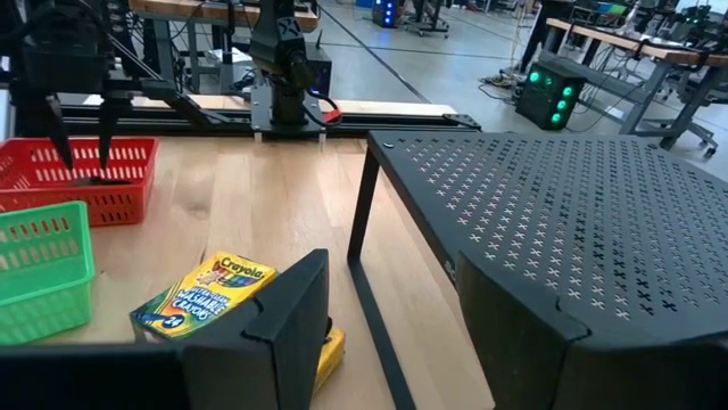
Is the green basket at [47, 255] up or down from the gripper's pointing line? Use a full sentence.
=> In the gripper frame, pointing straight at the green basket at [47, 255] requires the gripper to move down.
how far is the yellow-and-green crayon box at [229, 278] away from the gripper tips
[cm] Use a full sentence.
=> From the fingertips, the distance to the yellow-and-green crayon box at [229, 278] comes to 25.8 centimeters.
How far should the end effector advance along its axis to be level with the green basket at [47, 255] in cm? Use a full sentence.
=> Counting only the direction the gripper points, the green basket at [47, 255] is ahead of the jaw tips by 20.6 centimeters.
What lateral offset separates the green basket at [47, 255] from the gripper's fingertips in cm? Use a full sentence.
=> With respect to the gripper tips, the lateral displacement of the green basket at [47, 255] is 30.5 centimeters to the left.
